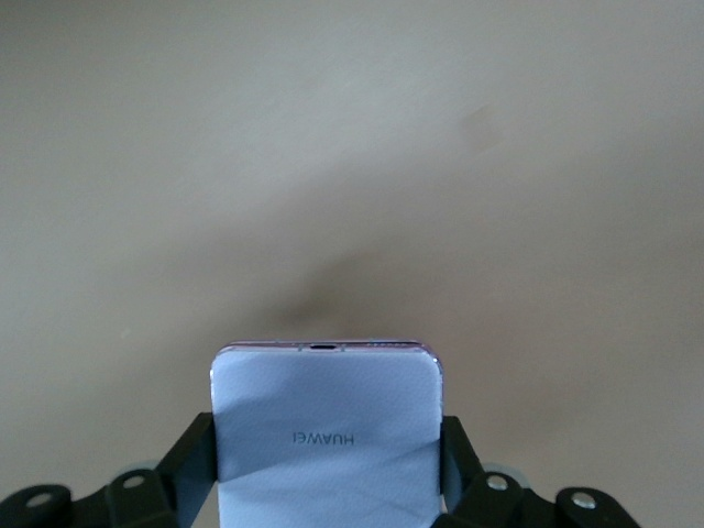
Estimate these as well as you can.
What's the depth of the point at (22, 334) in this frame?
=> 32.7 centimetres
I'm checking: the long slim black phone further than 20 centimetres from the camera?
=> I can't find the long slim black phone in this picture.
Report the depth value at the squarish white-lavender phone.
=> 13.7 centimetres
